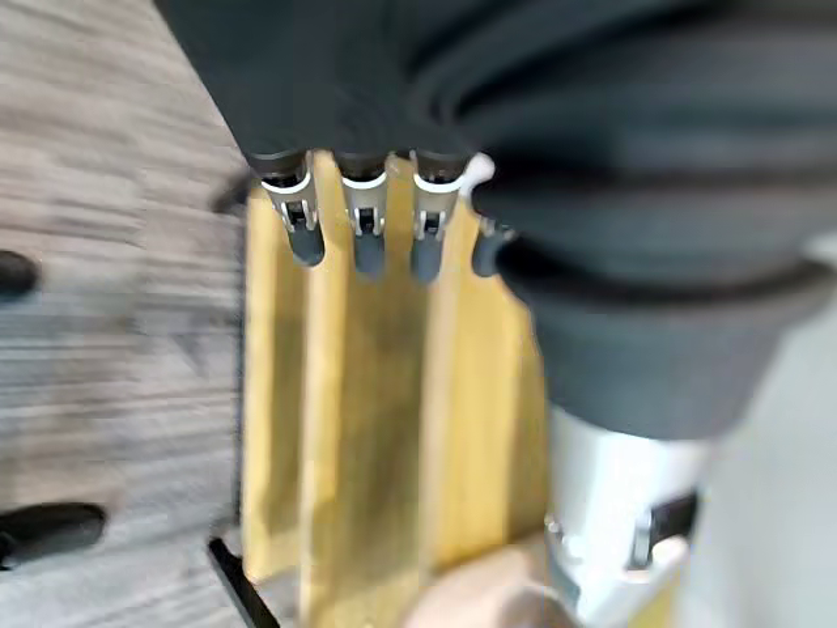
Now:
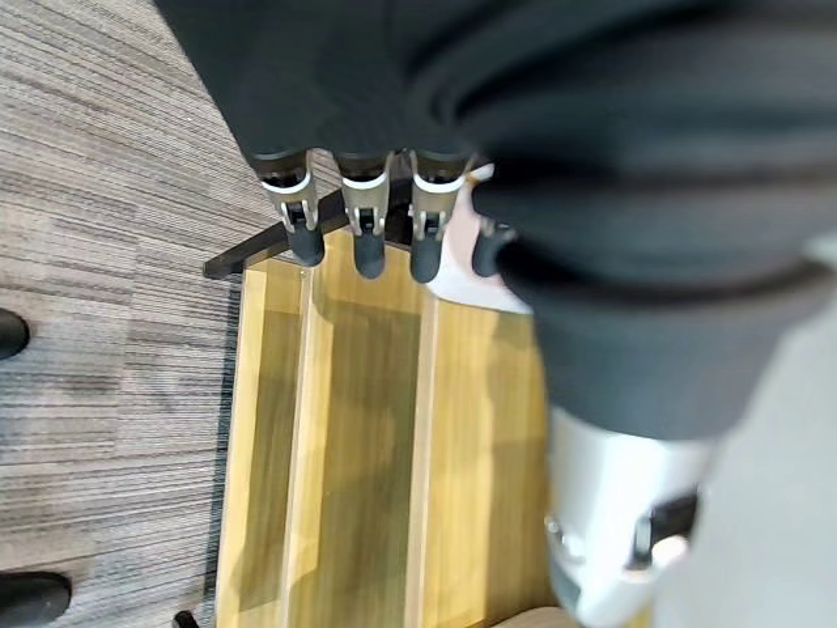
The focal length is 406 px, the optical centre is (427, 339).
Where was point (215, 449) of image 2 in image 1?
[232, 388]
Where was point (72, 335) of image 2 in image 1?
[82, 276]
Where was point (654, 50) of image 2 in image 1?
on the gripper
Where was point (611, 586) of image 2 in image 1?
on the gripper
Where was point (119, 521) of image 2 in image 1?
[146, 457]
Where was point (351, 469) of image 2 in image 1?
[366, 405]
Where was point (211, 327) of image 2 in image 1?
[220, 265]
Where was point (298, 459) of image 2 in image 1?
[314, 395]
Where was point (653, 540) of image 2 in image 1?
on the gripper
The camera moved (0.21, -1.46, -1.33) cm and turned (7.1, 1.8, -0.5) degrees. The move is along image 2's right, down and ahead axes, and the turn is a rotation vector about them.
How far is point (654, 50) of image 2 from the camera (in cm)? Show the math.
Same point in image 1: it moves with the camera, so can't triangulate
Depth by eye: about 3.6 cm
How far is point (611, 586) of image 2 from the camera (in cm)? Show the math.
Same point in image 1: it moves with the camera, so can't triangulate
Depth by eye: about 10.0 cm
